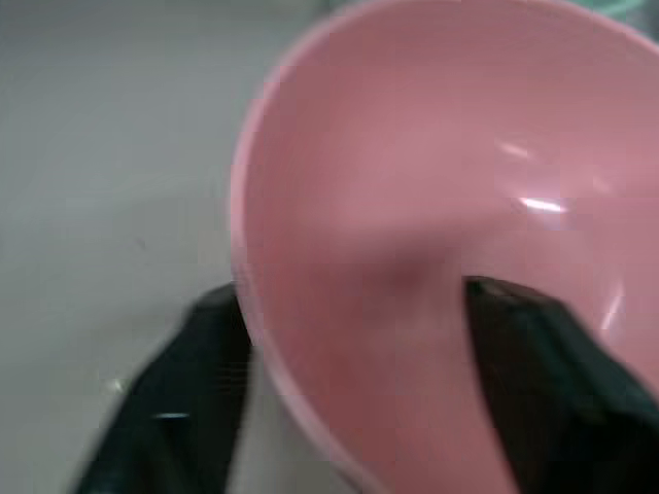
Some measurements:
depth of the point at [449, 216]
Depth: 0.132 m.
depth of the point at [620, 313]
Depth: 0.136 m.
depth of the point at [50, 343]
Depth: 0.102 m.
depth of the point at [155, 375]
Depth: 0.065 m.
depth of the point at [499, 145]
Depth: 0.136 m.
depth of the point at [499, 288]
Depth: 0.085 m.
